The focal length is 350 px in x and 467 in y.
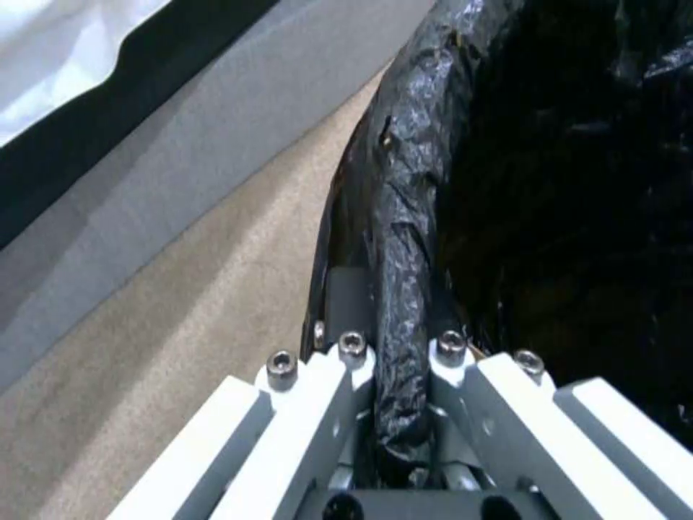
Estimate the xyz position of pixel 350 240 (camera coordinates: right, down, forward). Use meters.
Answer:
(0.002, -0.005, 0.126)

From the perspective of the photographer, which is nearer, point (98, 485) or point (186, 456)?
point (186, 456)

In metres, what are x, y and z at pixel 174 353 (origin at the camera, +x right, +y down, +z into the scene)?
(-0.226, 0.093, 0.462)

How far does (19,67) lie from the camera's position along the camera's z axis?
0.721ft

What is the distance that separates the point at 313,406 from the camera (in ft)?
0.249

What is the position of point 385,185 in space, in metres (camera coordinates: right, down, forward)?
(0.012, -0.017, 0.106)

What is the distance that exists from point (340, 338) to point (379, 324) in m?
0.011

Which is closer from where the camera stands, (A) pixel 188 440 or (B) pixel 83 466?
(A) pixel 188 440

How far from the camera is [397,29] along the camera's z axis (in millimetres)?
715

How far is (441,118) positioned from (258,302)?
42.4cm

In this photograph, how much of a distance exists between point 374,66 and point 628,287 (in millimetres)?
597

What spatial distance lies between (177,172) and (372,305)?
44.8cm

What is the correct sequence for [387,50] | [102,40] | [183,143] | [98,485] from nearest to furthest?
[102,40]
[98,485]
[183,143]
[387,50]

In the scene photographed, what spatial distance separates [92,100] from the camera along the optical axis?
1.029 ft

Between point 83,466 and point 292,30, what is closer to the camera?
point 83,466

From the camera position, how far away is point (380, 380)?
90 mm

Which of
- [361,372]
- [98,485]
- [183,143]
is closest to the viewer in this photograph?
[361,372]

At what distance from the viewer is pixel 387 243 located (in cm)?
10.0

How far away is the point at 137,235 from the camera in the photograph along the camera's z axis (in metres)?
0.471

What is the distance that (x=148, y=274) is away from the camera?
0.508 m

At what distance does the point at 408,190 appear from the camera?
105 millimetres

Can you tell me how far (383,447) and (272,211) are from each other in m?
0.510

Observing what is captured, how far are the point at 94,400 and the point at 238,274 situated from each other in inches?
8.24
